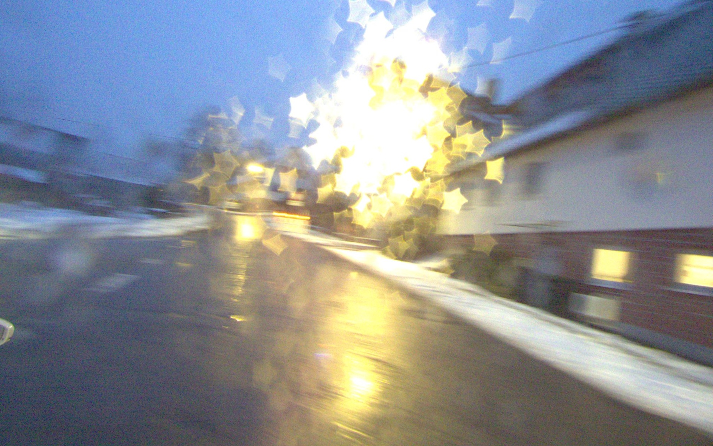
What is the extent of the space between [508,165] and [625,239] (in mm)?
5165

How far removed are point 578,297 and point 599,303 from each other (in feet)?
2.32

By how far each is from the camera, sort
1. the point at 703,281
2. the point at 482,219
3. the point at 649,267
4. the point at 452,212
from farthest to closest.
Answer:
the point at 452,212 → the point at 482,219 → the point at 649,267 → the point at 703,281

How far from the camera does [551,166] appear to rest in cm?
1055

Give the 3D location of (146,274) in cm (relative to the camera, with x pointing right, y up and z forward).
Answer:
(-417, -79, 722)

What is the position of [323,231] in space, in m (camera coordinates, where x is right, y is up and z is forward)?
(-2.76, 0.10, 29.09)

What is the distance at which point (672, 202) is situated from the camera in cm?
709

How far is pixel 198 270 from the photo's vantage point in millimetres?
8409

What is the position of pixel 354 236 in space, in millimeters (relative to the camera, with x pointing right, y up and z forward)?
(-273, -199, 23751)

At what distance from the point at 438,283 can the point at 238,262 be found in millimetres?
5660

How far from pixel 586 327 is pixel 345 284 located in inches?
216

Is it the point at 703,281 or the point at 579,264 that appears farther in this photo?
the point at 579,264

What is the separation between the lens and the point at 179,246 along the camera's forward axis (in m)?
11.8

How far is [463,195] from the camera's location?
51.7 feet

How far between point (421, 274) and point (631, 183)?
20.6 ft

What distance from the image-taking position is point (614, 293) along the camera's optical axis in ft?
26.5

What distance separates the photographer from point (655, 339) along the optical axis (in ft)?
23.4

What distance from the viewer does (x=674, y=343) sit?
6.77m

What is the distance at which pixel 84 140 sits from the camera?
1953 inches

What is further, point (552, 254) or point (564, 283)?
point (552, 254)

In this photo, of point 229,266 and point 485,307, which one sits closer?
point 485,307

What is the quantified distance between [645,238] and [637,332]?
1869 mm

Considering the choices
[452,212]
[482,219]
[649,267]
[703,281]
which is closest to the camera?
[703,281]
